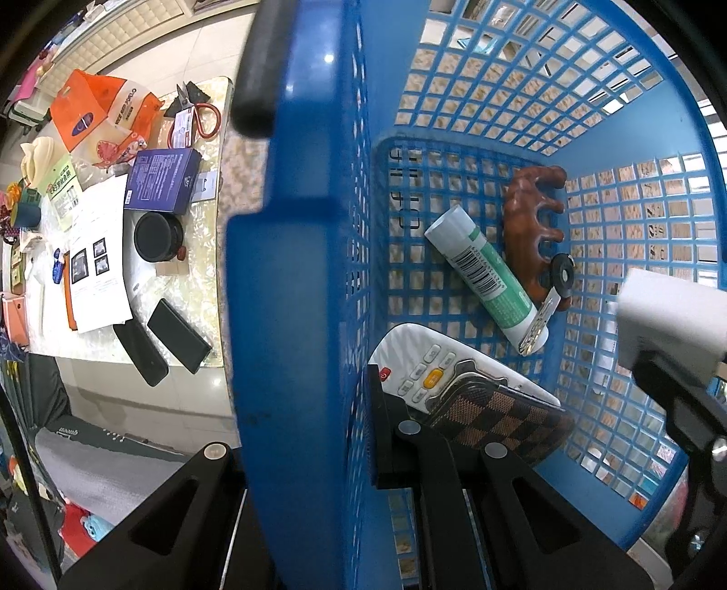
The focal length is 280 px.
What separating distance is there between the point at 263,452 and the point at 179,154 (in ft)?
1.684

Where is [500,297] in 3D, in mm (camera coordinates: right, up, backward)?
(88, 3, -159)

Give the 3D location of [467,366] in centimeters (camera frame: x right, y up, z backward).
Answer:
(6.2, -3.7, -14.8)

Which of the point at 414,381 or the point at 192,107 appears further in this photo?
the point at 192,107

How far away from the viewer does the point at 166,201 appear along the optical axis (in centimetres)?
36.7

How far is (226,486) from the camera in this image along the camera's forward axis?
56 mm

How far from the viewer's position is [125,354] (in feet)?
1.426

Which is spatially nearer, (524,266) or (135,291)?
(524,266)

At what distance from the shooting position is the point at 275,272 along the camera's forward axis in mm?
36

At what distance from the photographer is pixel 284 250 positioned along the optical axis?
0.036 meters

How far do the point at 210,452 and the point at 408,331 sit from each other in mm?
117

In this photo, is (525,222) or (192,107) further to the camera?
(192,107)

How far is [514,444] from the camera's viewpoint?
143 mm

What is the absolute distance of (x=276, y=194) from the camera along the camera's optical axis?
0.035 m

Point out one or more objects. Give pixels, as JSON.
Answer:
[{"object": "checkered case", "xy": [500, 420]}]

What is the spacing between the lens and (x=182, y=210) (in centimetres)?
39.5

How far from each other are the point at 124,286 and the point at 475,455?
1.899ft

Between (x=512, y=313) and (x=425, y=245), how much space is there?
0.235 feet
